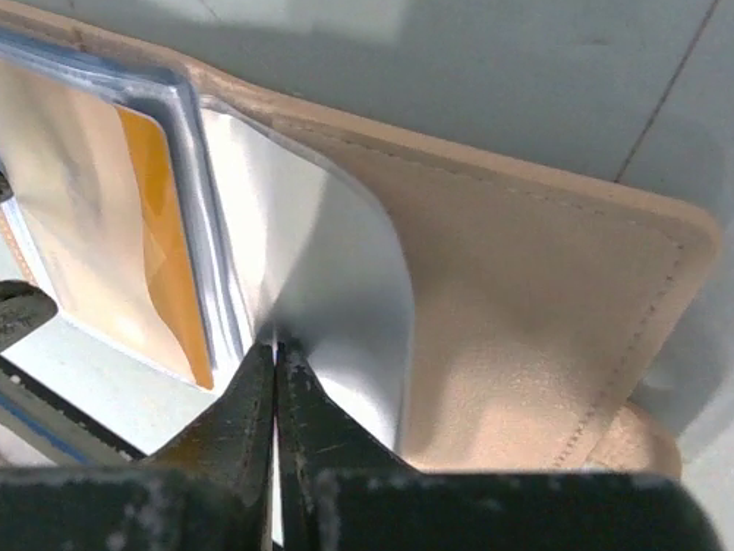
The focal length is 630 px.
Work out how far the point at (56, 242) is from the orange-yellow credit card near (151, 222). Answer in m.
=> approx 0.046m
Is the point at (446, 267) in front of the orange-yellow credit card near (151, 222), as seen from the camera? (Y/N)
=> Y
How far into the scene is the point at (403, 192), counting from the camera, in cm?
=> 9.4cm from the camera.
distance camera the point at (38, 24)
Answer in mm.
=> The camera is 108mm from the point at (38, 24).
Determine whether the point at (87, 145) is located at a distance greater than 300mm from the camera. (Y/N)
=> N
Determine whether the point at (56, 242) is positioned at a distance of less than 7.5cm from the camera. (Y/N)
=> N
